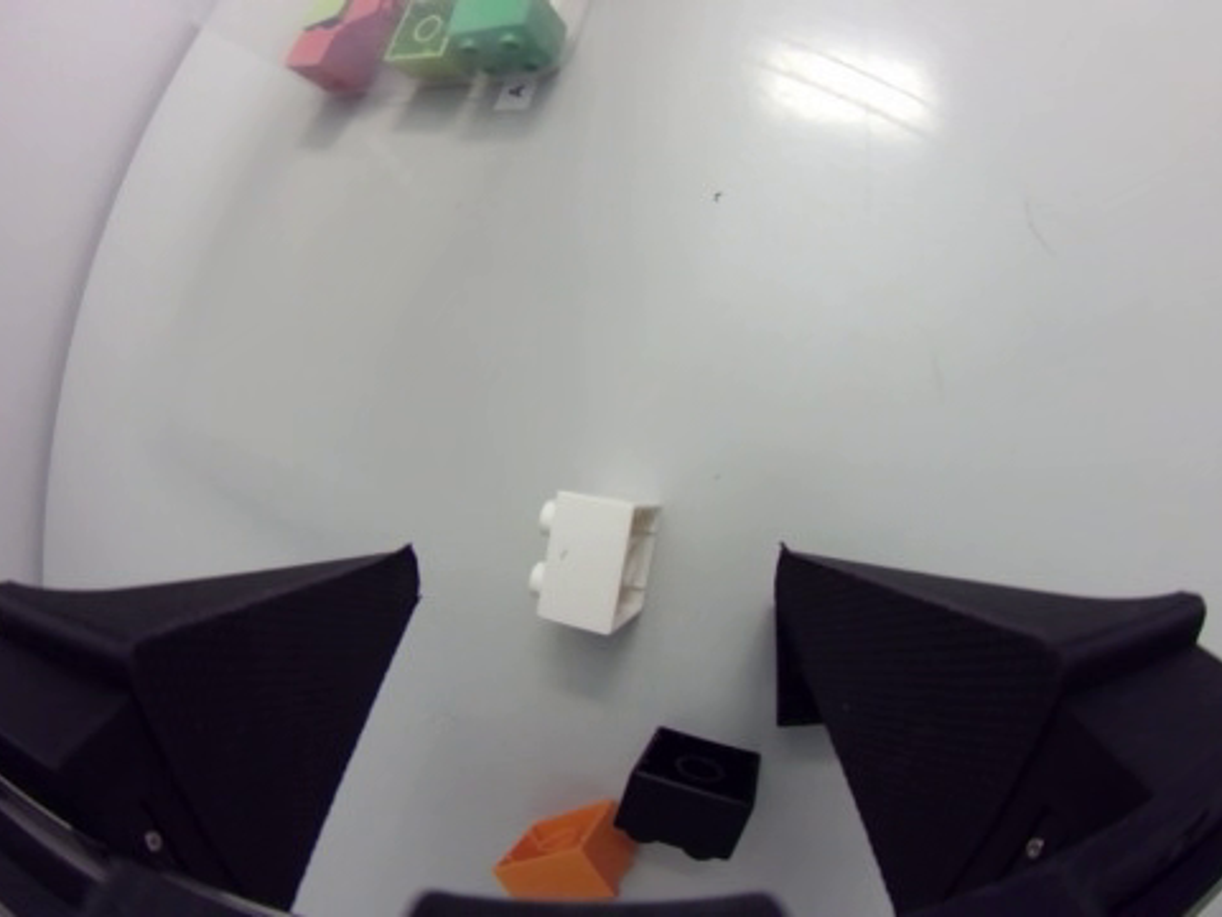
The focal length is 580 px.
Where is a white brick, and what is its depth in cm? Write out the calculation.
Location: (591, 561)
Opposite edges: (581, 629), (603, 498)
Apparent size = √((603 - 581)² + (629 - 498)²) = 133 px
Physical size ≈ 3.2 cm
Distance from the camera = focal length · physical size / apparent size = 580 · 3.2 / 133 = 14.0 cm
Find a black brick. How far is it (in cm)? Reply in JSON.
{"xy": [691, 783], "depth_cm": 11.8}
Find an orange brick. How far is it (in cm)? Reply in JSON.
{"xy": [566, 854], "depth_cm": 12.0}
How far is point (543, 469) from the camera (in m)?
0.171
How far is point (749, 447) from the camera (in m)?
0.154
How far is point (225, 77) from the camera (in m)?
0.285
